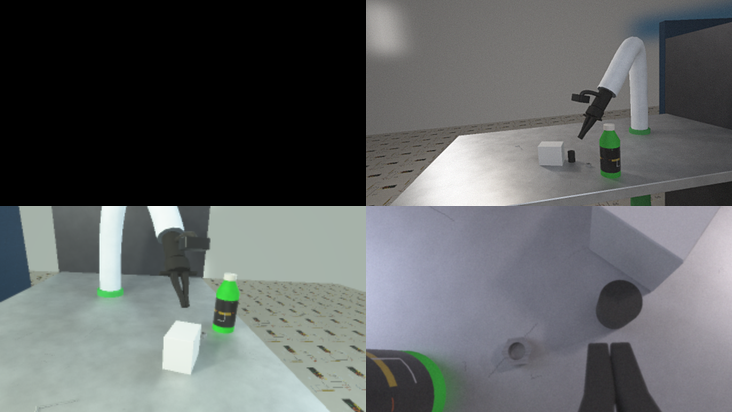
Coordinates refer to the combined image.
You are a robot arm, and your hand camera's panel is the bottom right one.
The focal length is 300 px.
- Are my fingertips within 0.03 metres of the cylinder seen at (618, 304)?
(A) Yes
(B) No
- (B)
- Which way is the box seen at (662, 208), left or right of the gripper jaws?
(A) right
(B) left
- (A)
